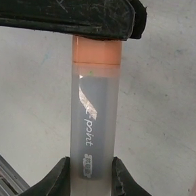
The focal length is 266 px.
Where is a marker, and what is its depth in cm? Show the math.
Position in the image: (92, 151)
Edges: (71, 122), (114, 125)
Size in pixels = sqrt((114 - 71)**2 + (125 - 122)**2) = 43 px
True size ~ 2.2 cm
Depth = focal length * true size / size in pixels = 266 * 2.2 / 43 = 13.6 cm
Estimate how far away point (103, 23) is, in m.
0.110
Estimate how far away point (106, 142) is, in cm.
13.6
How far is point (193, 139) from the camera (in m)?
0.227
